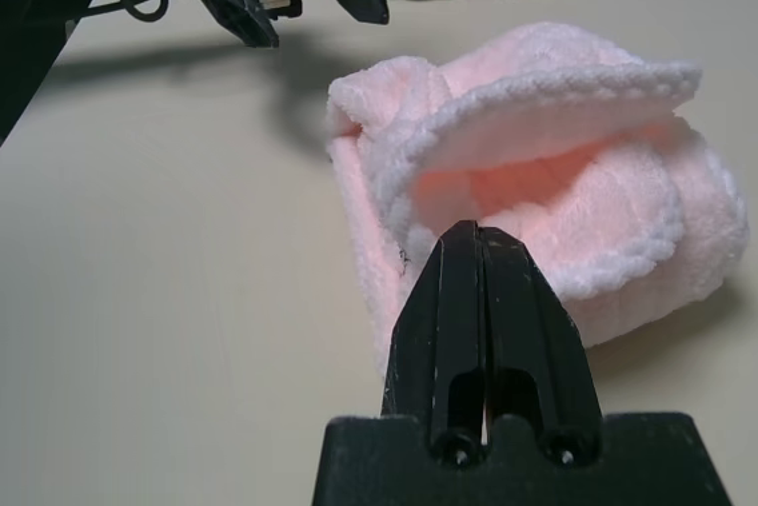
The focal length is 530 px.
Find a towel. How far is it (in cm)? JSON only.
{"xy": [547, 138], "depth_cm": 15.3}
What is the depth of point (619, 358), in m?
0.18
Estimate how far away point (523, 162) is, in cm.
16.1
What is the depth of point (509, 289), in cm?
9.4
